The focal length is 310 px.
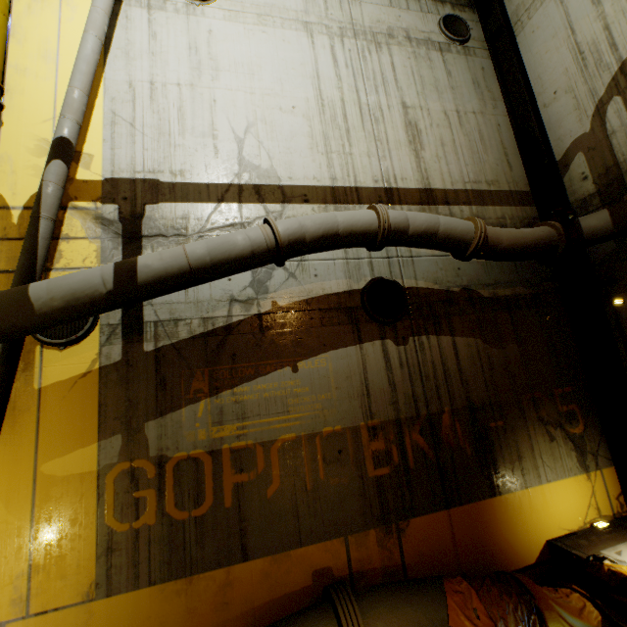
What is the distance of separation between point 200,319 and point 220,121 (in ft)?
11.5

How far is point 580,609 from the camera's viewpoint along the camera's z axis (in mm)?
3826

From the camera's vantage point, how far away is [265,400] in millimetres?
4504

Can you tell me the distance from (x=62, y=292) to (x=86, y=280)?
242 mm

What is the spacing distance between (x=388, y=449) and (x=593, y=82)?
7324 millimetres

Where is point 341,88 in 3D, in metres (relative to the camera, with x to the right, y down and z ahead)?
(0.55, -4.42, 6.17)

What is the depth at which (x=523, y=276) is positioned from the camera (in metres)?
6.07

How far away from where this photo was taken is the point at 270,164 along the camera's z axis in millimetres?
5426

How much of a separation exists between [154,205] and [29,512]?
4233mm

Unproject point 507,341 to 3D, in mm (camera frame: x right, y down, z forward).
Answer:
(3504, 503, 5648)

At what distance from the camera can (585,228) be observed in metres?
4.86

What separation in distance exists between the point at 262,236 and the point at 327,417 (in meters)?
2.75

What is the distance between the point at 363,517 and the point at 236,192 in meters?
5.31

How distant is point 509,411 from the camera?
533cm

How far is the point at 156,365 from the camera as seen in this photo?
4.30 metres

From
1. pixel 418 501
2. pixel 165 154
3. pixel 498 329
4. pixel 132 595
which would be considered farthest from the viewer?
pixel 498 329

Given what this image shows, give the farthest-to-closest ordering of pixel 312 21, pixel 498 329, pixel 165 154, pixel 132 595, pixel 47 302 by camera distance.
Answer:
pixel 312 21
pixel 498 329
pixel 165 154
pixel 132 595
pixel 47 302

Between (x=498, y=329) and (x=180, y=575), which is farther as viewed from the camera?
(x=498, y=329)

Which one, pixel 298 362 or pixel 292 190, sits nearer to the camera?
pixel 298 362

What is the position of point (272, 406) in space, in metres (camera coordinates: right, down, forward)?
(-0.58, 1.33, 4.51)

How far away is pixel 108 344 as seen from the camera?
423 centimetres

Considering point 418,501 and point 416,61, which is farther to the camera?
point 416,61

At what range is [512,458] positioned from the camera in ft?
16.9
